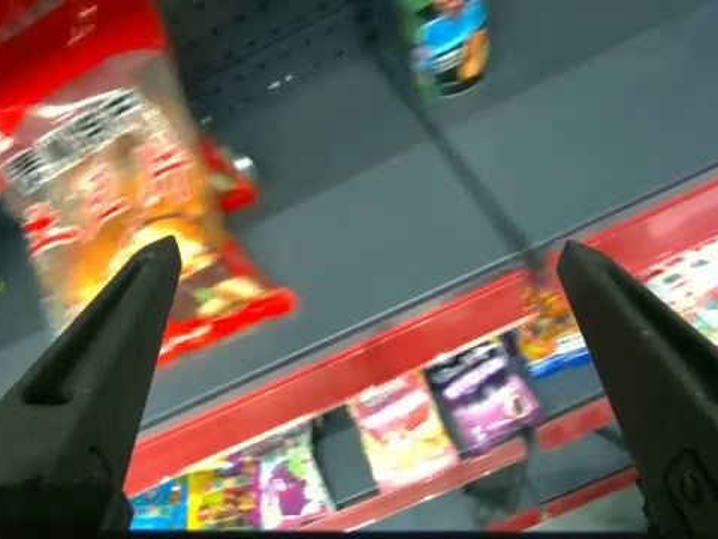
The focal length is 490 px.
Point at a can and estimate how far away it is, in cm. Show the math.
Location: (445, 23)
Endpoints: (410, 48), (488, 48)
Apparent size = 488 - 410 = 78 px
Physical size ≈ 6.4 cm
Distance from the camera = focal length · physical size / apparent size = 490 · 6.4 / 78 = 40.2 cm
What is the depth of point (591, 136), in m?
0.35
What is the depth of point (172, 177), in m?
0.34
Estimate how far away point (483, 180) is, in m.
0.36
